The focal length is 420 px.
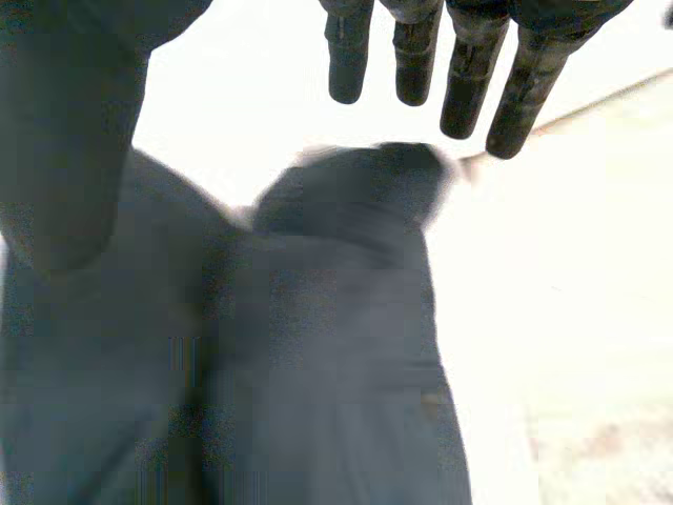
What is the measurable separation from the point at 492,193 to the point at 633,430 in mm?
484

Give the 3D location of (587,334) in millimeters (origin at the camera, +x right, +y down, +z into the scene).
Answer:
(398, 133, 642)

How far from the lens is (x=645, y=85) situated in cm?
76.4

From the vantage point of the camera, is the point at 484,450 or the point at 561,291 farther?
the point at 561,291

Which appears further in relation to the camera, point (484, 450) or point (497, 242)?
point (497, 242)

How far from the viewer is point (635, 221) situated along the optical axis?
669 millimetres

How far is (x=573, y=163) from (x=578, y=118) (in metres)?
0.110

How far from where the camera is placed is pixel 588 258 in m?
0.690

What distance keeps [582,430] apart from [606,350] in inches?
4.85

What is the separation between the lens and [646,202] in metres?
0.672

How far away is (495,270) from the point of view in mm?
785

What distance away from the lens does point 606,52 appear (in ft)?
2.352

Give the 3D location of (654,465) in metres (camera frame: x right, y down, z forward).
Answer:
(0.415, 0.279, 0.530)

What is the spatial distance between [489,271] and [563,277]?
12.8 cm

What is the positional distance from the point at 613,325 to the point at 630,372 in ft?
0.235

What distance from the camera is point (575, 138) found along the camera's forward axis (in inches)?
31.67

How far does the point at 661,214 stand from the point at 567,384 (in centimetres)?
31.0

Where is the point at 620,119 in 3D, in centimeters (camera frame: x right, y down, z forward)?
(53.6, -24.1, 76.3)

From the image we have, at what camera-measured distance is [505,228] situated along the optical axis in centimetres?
81.1

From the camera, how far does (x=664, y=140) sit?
698 mm
